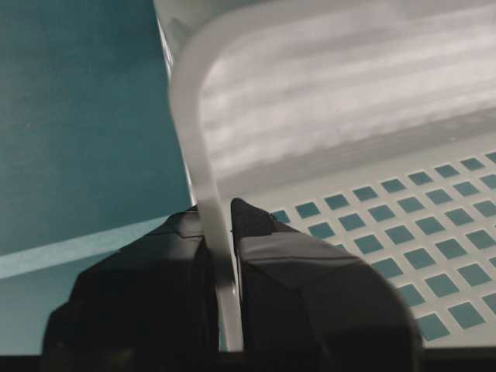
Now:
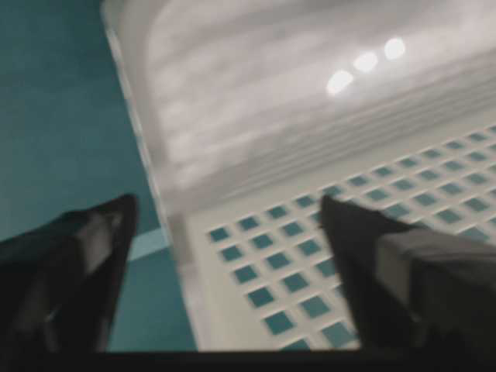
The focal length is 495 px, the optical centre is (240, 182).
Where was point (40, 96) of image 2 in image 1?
[87, 67]
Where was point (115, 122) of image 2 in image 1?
[157, 100]
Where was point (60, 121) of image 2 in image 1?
[103, 94]
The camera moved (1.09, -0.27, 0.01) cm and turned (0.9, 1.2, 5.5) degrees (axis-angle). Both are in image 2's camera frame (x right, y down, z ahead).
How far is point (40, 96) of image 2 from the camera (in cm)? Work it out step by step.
Same point in image 1: (87, 67)
Lens distortion: small
With the camera's turn undone = (87, 67) rotated by (-0.9, -1.2, -5.5) degrees = (66, 90)
Shift in x = 66 - 40 = 26 px
Pixels from centre = 66 - 240 = -174 px
Depth = (focal length · move right - pixels from centre · move ahead) / shift = (495 · 1.09 - (-174) · 0.01) / 26 = (539.55 - (-1.74)) / 26 = 541.29 / 26 = 20.8 cm
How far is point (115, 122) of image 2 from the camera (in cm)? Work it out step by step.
Same point in image 1: (157, 100)
Lens distortion: small
With the camera's turn undone = (157, 100) rotated by (-0.9, -1.2, -5.5) degrees = (139, 116)
Shift in x = 139 - 115 = 24 px
Pixels from centre = 139 - 240 = -101 px
Depth = (focal length · move right - pixels from centre · move ahead) / shift = (495 · 1.09 - (-101) · 0.01) / 24 = (539.55 - (-1.01)) / 24 = 540.56 / 24 = 22.5 cm
